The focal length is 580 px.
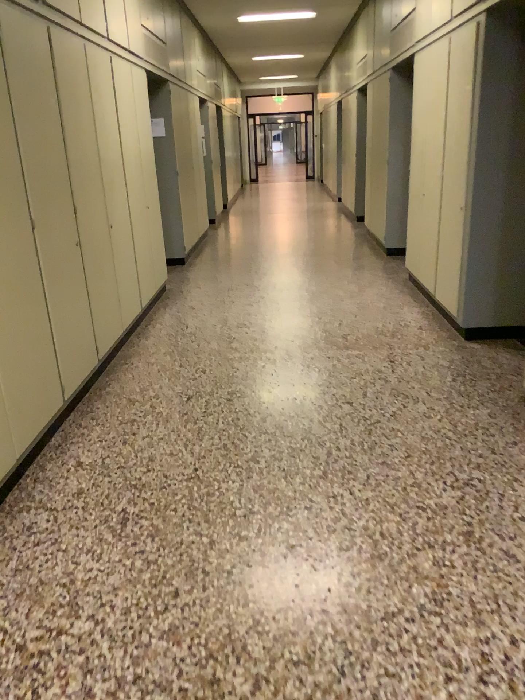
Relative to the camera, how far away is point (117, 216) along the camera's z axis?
14.3 ft

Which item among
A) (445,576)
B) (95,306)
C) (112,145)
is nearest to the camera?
(445,576)

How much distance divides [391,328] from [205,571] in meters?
3.00

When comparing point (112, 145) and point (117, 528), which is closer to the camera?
point (117, 528)

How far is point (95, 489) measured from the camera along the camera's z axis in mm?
2691

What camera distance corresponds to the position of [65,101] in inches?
132

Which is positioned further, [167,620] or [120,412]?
[120,412]

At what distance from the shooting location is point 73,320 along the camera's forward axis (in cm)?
342

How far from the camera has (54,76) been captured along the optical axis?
3.21m

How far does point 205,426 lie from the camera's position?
10.6ft

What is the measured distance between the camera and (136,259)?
492 centimetres

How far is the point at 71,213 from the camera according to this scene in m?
3.41

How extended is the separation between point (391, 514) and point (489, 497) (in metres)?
0.44

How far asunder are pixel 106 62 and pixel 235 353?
90.4 inches

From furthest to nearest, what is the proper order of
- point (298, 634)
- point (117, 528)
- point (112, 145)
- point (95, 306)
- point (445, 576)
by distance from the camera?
point (112, 145)
point (95, 306)
point (117, 528)
point (445, 576)
point (298, 634)

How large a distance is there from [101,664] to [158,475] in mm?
1057

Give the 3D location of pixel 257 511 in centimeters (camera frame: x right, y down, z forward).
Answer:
(-2, 73, 249)

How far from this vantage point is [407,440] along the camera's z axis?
3000mm

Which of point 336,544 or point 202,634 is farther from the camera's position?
point 336,544

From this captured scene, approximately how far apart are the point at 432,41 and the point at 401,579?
4.23 m

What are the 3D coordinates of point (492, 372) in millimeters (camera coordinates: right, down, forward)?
(1504, 193, 3771)

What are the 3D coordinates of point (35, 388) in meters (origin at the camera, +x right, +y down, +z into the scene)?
(-1.12, 0.23, 2.86)

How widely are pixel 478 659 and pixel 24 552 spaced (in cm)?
169
